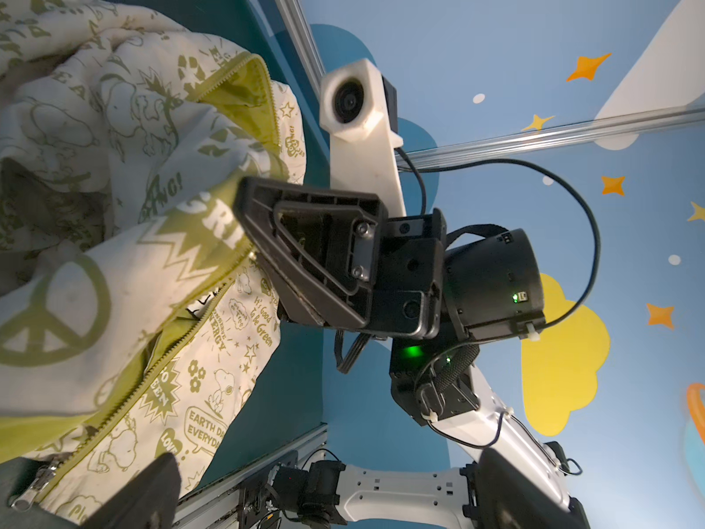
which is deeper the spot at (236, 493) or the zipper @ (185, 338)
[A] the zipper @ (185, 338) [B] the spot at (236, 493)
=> [B] the spot at (236, 493)
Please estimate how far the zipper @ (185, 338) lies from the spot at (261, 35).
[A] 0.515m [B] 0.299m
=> [A] 0.515m
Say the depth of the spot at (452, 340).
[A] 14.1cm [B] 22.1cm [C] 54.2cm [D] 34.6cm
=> [B] 22.1cm
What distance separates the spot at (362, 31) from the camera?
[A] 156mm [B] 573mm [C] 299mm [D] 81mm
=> [B] 573mm
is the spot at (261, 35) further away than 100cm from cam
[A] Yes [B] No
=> [B] No
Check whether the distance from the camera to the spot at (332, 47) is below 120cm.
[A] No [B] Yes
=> [B] Yes
